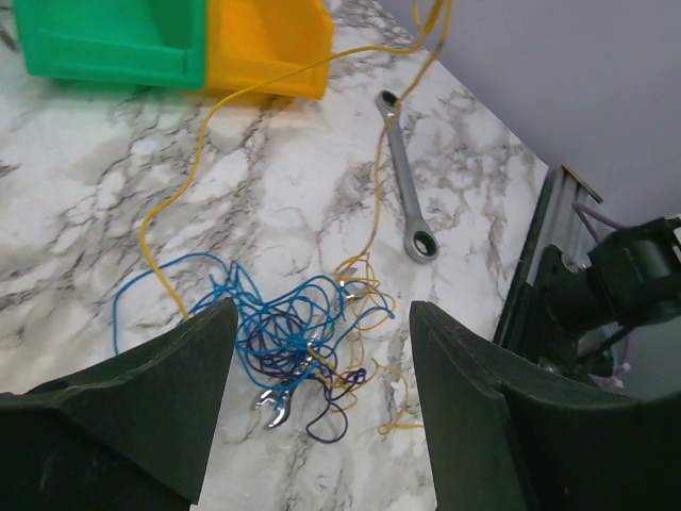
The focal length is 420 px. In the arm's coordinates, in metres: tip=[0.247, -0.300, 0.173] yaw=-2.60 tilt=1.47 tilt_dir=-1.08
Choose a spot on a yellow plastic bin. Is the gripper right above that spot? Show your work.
Yellow plastic bin: at (259, 39)
Going straight down, the gripper lands at: (221, 407)
Gap right in the picture: about -0.025 m, after correcting for the viewing angle (in raw pixels, the point is right of the landing spot)
Gap up in the picture: about 0.375 m
Picture right, in the arm's axes = (cos(yaw), sin(yaw)) = (cos(-2.60), sin(-2.60)) = (-0.857, -0.516)
Picture up, in the arm's axes = (-sin(yaw), cos(yaw)) = (0.516, -0.857)
Move = gap right * picture right + gap up * picture up = -0.025 * (-0.857, -0.516) + 0.375 * (0.516, -0.857) = (0.215, -0.308) m
Goal = tip + move = (0.247, -0.300) + (0.215, -0.308) = (0.462, -0.608) m
Length of the move = sqrt(0.215^2 + (-0.308)^2) = 0.376 m
Lined up (within 0.02 m)? 0.376 >= 0.02, so no
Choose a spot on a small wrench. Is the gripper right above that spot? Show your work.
Small wrench: at (421, 247)
Going straight down, the gripper lands at: (221, 407)
Gap right in the picture: about 0.174 m
Gap up in the picture: about 0.177 m
Picture right, in the arm's axes = (cos(yaw), sin(yaw)) = (cos(-2.60), sin(-2.60)) = (-0.857, -0.516)
Picture up, in the arm's axes = (-sin(yaw), cos(yaw)) = (0.516, -0.857)
Move = gap right * picture right + gap up * picture up = 0.174 * (-0.857, -0.516) + 0.177 * (0.516, -0.857) = (-0.058, -0.241) m
Goal = tip + move = (0.247, -0.300) + (-0.058, -0.241) = (0.189, -0.541) m
Length of the move = sqrt((-0.058)^2 + (-0.241)^2) = 0.248 m
Lined up (within 0.02 m)? 0.248 >= 0.02, so no
